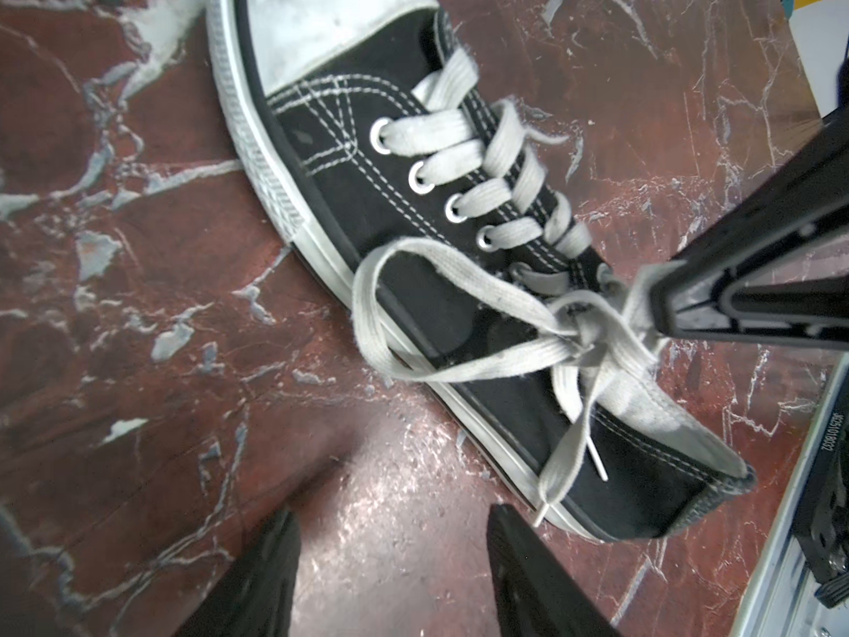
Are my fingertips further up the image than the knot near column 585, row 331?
no

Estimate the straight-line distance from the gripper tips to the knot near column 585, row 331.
8 centimeters

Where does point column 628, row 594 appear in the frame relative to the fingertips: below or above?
below

